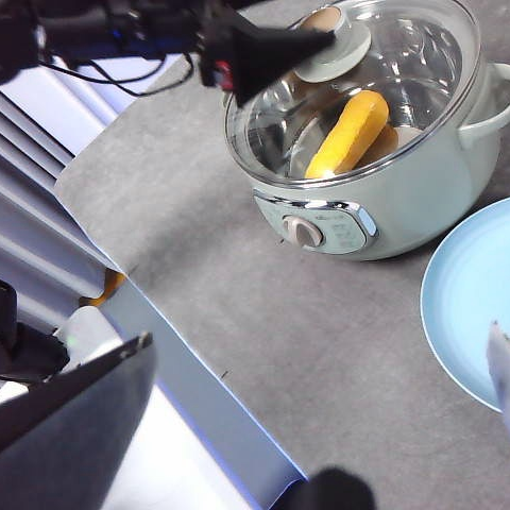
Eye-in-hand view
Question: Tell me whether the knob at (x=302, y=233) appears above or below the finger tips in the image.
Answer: above

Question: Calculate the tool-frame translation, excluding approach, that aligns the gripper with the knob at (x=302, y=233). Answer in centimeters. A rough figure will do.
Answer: 2 to the left / 6 down

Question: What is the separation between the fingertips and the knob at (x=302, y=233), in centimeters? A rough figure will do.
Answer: 28

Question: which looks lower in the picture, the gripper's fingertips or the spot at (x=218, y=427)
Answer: the spot at (x=218, y=427)

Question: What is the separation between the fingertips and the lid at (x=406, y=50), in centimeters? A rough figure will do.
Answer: 40

